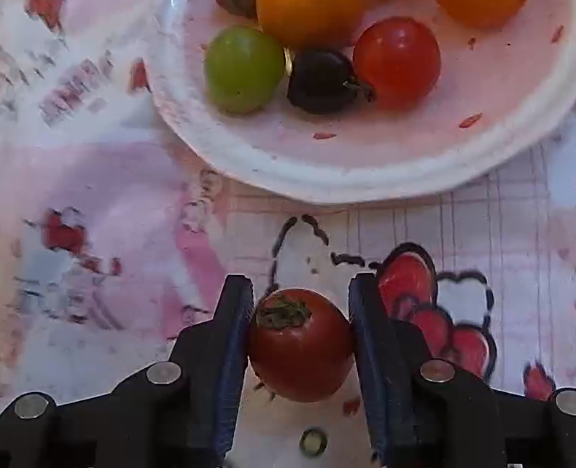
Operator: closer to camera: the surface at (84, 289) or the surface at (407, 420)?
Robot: surface at (407, 420)
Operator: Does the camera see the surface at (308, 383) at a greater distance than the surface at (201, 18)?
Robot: no
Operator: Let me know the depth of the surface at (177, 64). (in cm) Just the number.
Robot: 18.0
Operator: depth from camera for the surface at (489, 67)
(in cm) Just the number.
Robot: 14.8
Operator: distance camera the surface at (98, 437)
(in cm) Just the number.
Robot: 6.5
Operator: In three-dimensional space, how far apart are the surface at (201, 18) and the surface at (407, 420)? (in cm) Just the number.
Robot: 19.0
